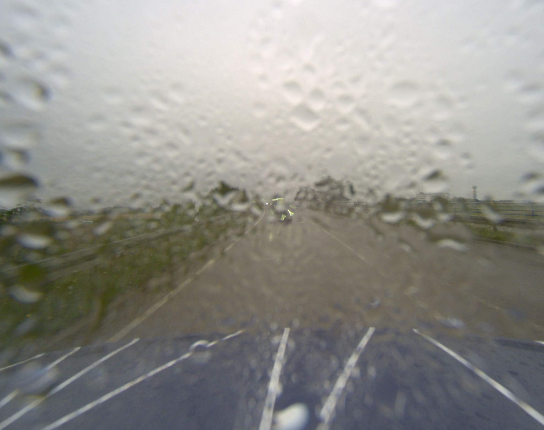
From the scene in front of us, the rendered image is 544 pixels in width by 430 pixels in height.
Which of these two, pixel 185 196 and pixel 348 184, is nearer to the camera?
pixel 185 196

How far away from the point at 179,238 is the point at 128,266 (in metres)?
1.82

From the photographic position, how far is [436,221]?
1280 cm

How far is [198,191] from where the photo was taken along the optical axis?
8.64 meters

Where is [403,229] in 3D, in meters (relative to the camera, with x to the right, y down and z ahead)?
(7.45, 0.78, 13.78)

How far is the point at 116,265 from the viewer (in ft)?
15.1

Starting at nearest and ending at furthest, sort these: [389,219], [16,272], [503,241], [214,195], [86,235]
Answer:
[16,272], [503,241], [389,219], [214,195], [86,235]

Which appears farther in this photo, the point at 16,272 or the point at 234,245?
the point at 234,245

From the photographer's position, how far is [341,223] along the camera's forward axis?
16949 millimetres

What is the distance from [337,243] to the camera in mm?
8979

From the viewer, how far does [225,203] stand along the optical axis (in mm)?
34360

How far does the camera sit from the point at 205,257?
756 centimetres

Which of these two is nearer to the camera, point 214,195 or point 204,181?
point 204,181

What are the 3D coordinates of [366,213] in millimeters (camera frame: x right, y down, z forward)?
(8177, -147, 21022)

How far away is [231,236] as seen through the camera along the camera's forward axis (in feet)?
36.5

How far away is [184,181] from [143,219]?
17.9m

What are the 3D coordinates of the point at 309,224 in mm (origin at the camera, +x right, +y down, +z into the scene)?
(2465, 564, 16269)

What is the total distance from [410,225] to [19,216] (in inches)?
603

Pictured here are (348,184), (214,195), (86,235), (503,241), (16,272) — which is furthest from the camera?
(86,235)

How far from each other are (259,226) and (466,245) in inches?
422

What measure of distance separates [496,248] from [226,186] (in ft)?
105

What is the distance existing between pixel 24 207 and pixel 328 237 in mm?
9264

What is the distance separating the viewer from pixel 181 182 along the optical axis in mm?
8313
